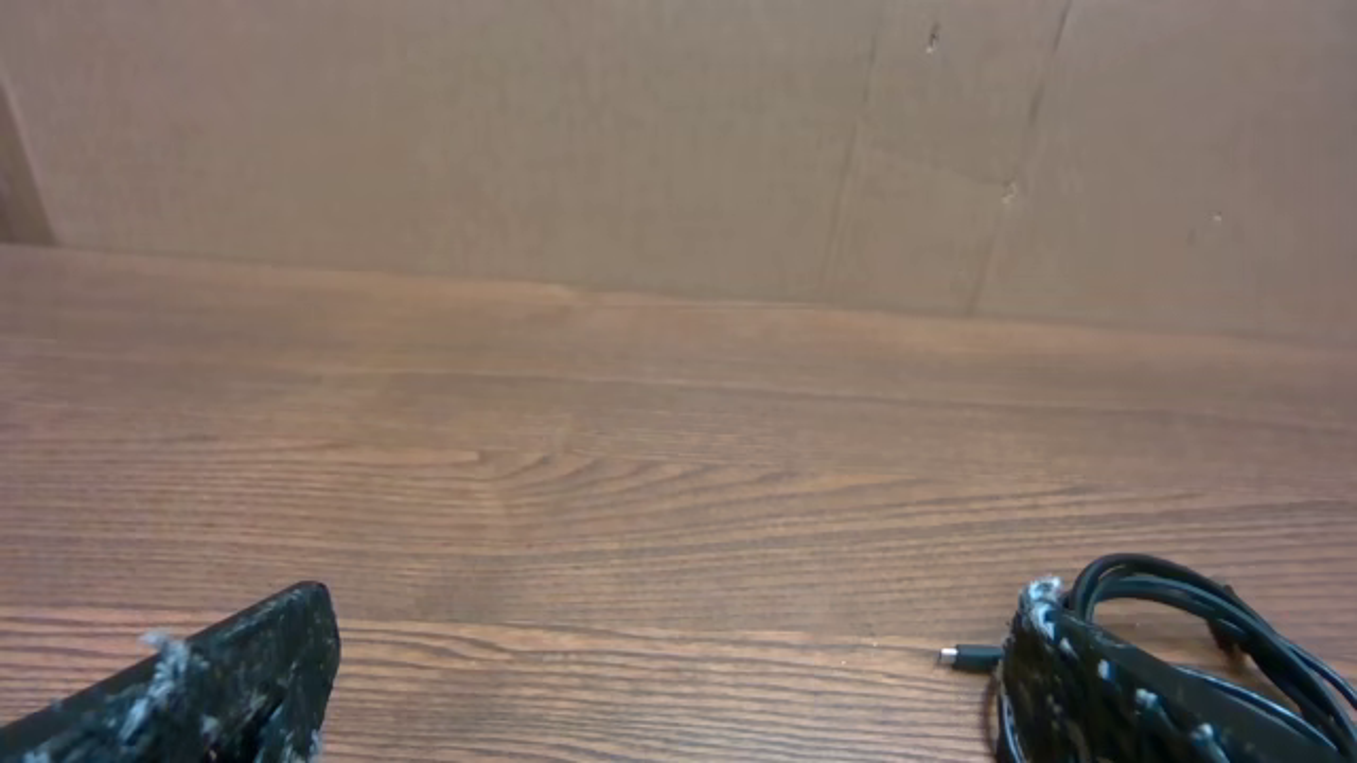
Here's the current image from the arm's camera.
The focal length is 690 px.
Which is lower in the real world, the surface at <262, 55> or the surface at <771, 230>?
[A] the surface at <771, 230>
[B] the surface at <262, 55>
[A]
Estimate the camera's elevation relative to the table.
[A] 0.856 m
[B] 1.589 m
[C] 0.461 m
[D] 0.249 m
[D]
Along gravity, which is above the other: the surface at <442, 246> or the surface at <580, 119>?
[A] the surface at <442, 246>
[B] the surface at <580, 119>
[B]
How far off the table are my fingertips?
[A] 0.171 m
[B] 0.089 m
[A]
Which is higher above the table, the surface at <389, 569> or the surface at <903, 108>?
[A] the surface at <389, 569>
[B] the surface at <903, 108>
[B]
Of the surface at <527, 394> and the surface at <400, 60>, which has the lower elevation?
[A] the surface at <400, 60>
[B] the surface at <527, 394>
[B]
